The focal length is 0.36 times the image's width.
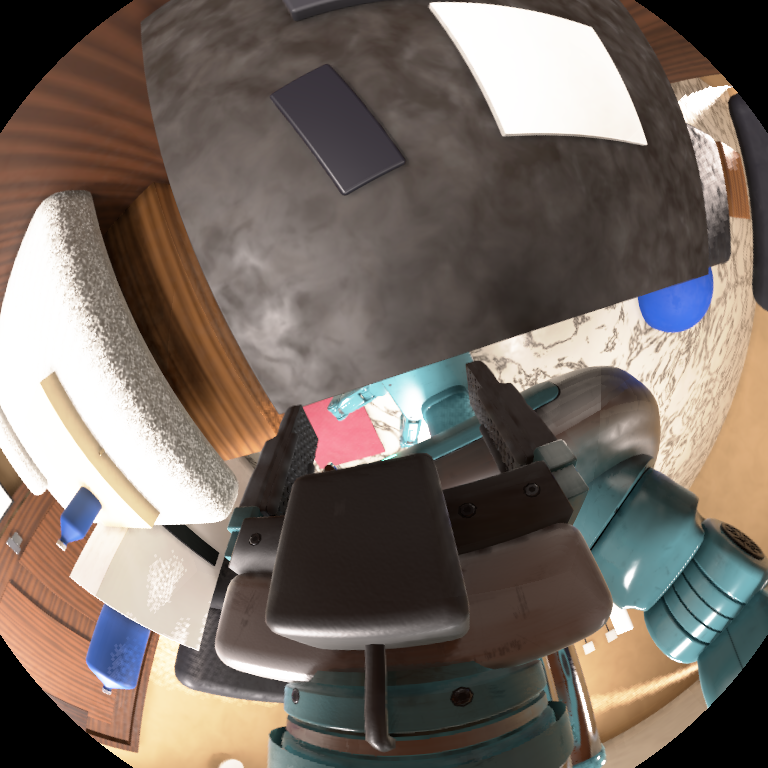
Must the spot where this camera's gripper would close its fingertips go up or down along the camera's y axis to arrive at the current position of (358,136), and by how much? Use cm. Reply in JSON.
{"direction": "up", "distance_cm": 20.6}

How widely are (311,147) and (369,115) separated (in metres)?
0.05

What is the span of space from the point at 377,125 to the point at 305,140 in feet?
0.19

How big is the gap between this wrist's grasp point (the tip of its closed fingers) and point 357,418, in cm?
105.1

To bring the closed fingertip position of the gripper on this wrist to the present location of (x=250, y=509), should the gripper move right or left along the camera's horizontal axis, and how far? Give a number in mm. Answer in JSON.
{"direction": "left", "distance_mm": 52}

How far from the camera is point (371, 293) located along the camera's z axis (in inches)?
8.97

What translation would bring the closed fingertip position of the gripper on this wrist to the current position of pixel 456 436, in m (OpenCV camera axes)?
(0.062, 0.034, 0.076)

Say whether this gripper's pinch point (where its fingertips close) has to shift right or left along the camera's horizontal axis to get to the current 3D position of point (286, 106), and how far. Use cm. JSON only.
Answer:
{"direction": "left", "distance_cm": 8.2}

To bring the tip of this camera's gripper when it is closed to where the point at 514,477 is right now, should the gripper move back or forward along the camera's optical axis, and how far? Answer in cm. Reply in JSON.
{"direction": "back", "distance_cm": 9.2}

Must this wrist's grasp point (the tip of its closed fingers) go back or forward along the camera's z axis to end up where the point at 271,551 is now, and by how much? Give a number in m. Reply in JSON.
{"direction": "back", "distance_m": 0.095}

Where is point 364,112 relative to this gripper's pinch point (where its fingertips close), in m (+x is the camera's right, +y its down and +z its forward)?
(-0.017, -0.227, -0.015)

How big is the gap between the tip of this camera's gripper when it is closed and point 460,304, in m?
0.13

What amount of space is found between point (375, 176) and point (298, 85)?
0.12 meters

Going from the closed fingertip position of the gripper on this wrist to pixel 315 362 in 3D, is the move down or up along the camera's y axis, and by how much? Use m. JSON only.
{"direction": "up", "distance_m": 0.032}

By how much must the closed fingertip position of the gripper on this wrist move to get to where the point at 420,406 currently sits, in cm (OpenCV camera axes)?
(11.5, 6.1, 72.1)

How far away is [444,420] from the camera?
750 mm

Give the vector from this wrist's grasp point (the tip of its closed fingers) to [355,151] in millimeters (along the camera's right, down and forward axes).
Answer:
(-24, -193, 4)

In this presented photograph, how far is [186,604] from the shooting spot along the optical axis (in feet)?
1.90

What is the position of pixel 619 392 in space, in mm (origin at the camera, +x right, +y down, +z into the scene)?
(201, 7, 176)

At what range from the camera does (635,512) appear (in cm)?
14.5
